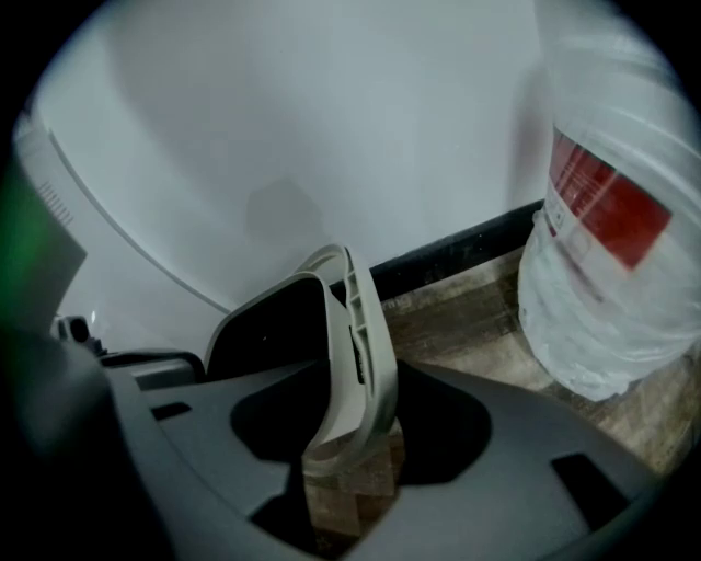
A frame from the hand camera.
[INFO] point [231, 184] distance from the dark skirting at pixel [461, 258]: 37.8 cm.
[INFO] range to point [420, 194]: 19.6 cm.
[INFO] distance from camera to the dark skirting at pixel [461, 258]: 27.5 cm.
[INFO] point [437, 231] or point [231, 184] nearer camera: Point [231, 184].
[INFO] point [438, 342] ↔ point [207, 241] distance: 42.4 cm.
